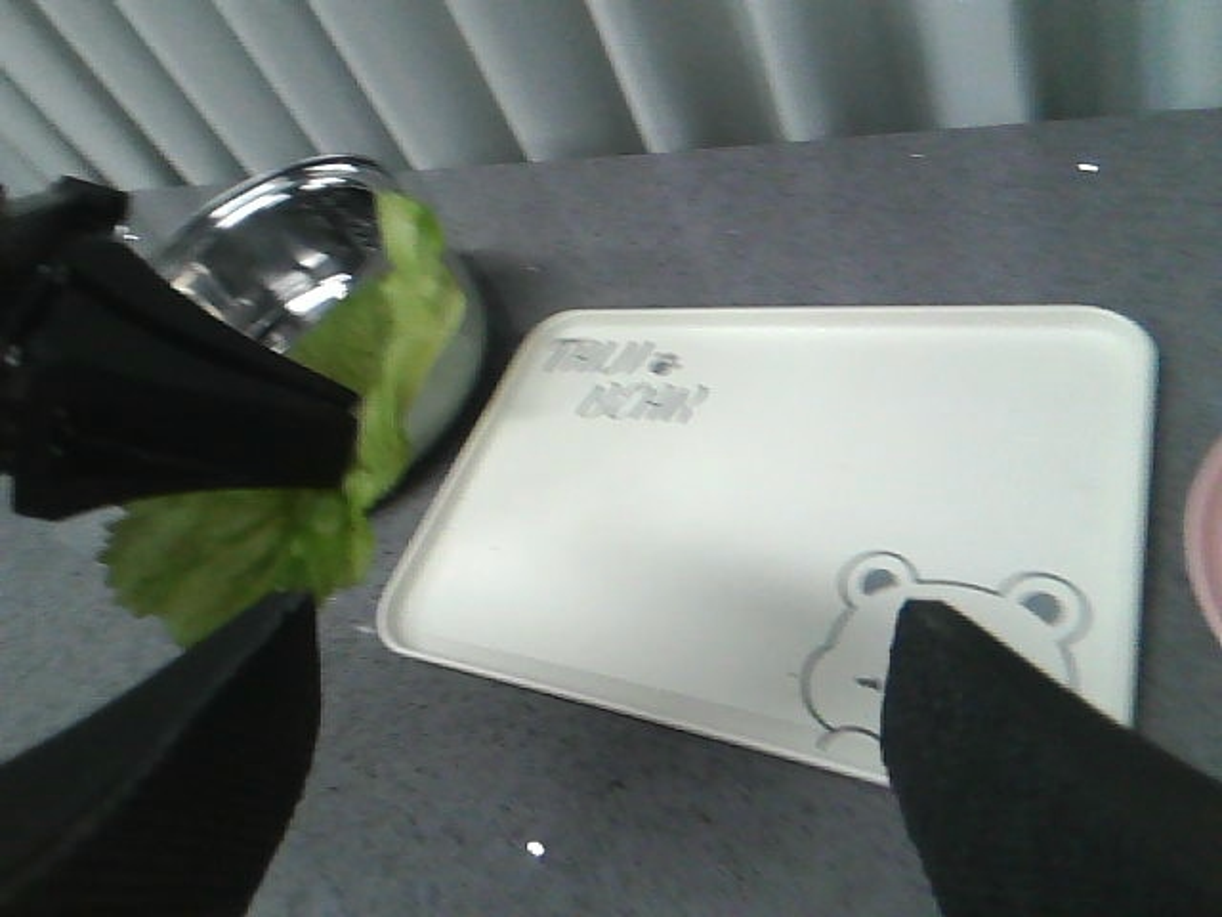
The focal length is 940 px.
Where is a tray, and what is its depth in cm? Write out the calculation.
Location: (860, 442)
Edges: (409, 545), (1144, 545)
Apparent size = 1144 − 409 = 735 px
Real size ≈ 38.1 cm
Distance from the camera = focal length × real size ÷ apparent size = 940 × 38.1 ÷ 735 = 48.7 cm
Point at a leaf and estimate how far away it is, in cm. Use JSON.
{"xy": [237, 543], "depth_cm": 25.2}
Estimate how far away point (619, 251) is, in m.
0.712
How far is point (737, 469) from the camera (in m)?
0.521
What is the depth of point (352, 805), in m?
0.477
